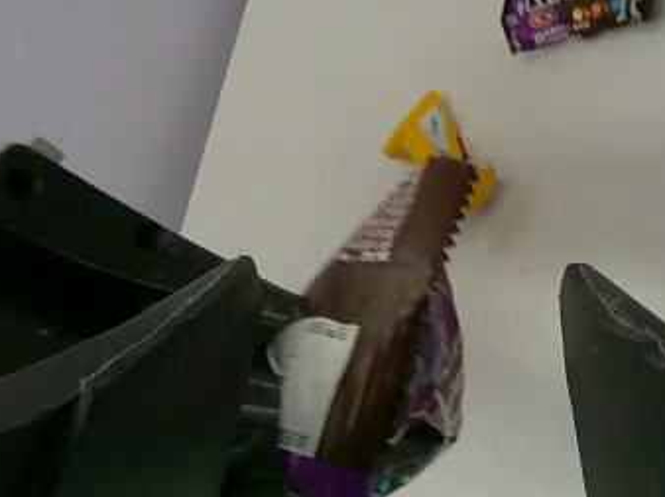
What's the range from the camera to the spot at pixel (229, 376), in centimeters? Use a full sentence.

Along the camera's viewing axis, the spot at pixel (229, 376) is 13.6 centimeters out.

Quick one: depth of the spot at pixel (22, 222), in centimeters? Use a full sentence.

Looking through the camera, the spot at pixel (22, 222) is about 19.1 centimeters away.

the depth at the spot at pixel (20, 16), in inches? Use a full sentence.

The spot at pixel (20, 16) lies at roughly 32.4 inches from the camera.

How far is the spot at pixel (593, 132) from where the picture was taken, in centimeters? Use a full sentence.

From the viewpoint of this photo, the spot at pixel (593, 132) is 50.3 centimeters away.

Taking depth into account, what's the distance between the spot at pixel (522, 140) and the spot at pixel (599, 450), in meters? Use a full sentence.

The Euclidean distance from the spot at pixel (522, 140) to the spot at pixel (599, 450) measures 0.459 meters.

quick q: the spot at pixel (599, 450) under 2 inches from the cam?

no

